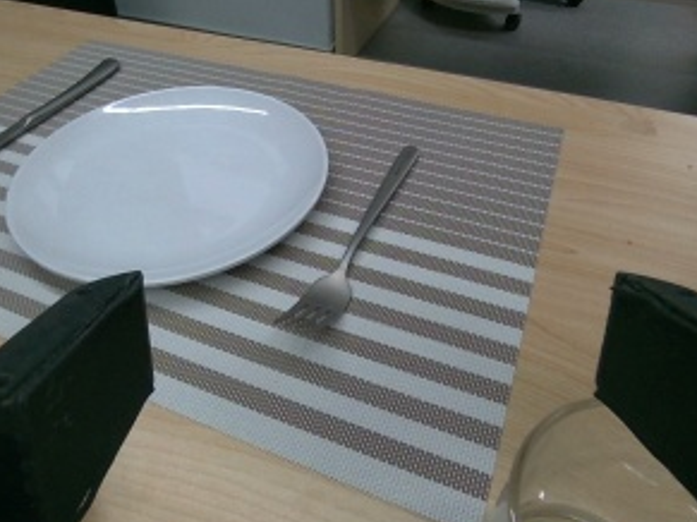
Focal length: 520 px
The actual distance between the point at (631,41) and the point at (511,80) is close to 522 millimeters.
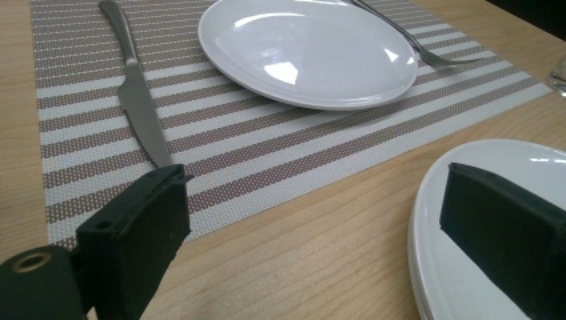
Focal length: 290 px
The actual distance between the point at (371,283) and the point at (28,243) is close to 169 millimeters.
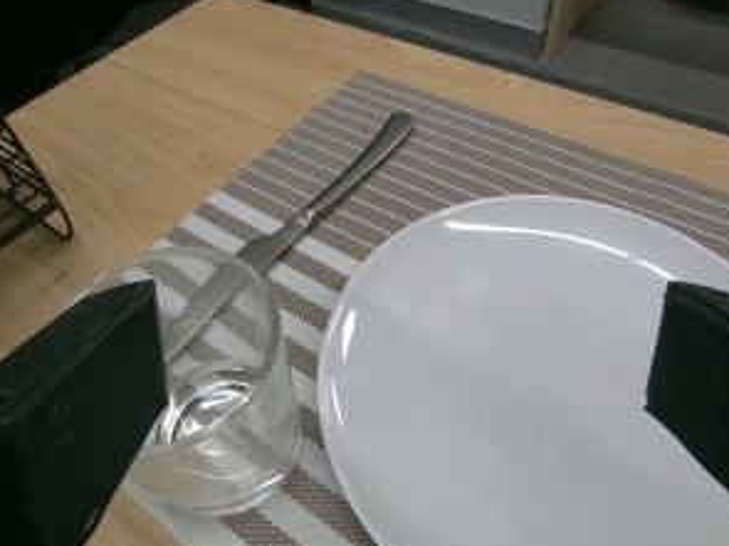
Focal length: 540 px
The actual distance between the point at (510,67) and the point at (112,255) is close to 1346 millimeters.
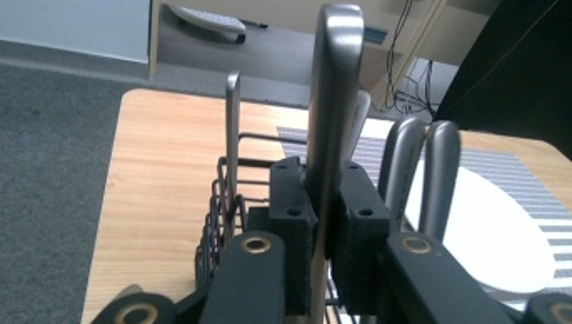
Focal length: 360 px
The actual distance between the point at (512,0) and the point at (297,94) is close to 948 millimeters.
